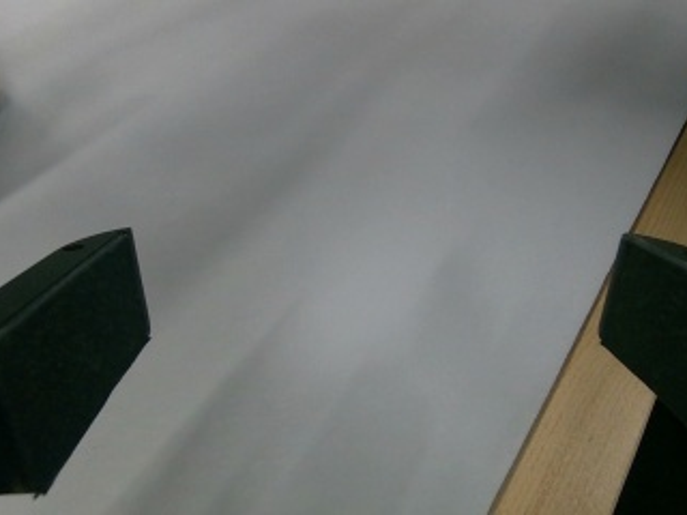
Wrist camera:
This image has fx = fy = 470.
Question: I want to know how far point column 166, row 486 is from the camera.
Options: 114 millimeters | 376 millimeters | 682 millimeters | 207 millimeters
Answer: 114 millimeters

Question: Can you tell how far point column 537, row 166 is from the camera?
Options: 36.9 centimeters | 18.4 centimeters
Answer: 18.4 centimeters

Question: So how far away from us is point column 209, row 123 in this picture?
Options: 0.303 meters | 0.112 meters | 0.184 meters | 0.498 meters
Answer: 0.184 meters

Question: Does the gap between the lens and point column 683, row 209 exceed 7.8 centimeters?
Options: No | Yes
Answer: Yes

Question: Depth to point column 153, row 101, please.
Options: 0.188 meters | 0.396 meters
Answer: 0.188 meters

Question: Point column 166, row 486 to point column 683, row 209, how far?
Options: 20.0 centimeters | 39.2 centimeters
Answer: 20.0 centimeters

